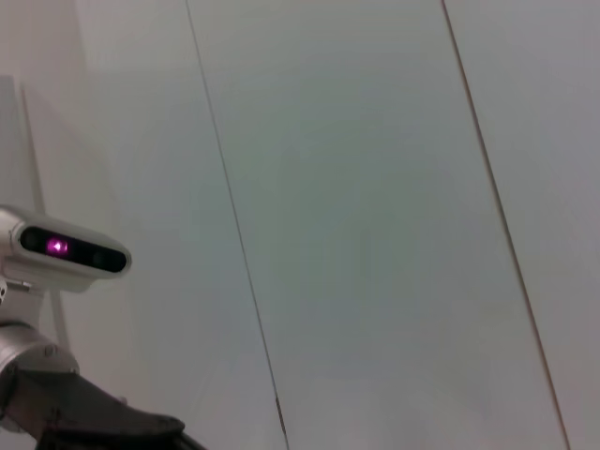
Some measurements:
1. Tell me the distance between the camera and point (454, 405).
A: 34.6 cm
B: 22.9 cm
C: 79.5 cm
D: 52.5 cm
D
2. Q: distance between point (454, 405) and point (162, 153)?
A: 119.7 cm
B: 249.2 cm
C: 27.6 cm
D: 57.5 cm
D
3. Point (128, 307) is how far from the camera?
A: 104.3 cm
B: 50.9 cm
A
4. Looking at this photo, is point (108, 177) or point (448, 70) farther from where the picture was taken?
A: point (108, 177)
B: point (448, 70)
A
5. What's the depth to point (211, 260)?
A: 80.3 cm
B: 176.5 cm
C: 36.5 cm
D: 16.6 cm
A
6. Give the depth of point (112, 85) relative to the camera.
A: 53.0 cm
B: 98.4 cm
B
